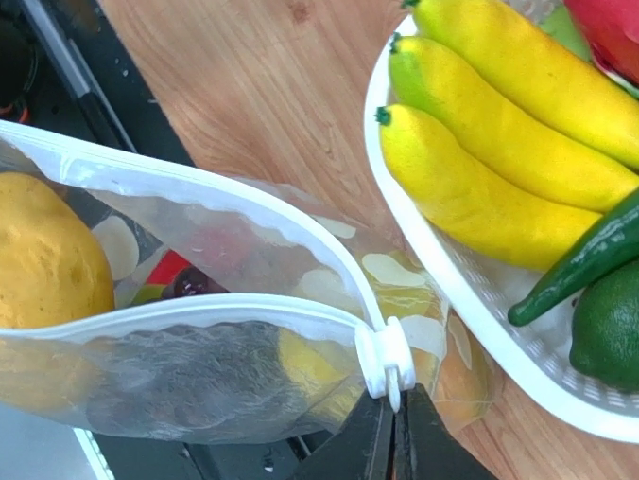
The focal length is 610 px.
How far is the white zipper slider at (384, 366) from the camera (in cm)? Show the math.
Actual size: about 1.1 cm
Endpoints: (362, 372), (412, 359)
Size in the image = sqrt((412 - 362)^2 + (372 - 359)^2) = 52 px
Depth = focal length * actual size / size in the image = 610 * 1.1 / 52 = 12.9 cm
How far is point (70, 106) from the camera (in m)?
0.44
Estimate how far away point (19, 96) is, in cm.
42.8
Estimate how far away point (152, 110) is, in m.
0.43
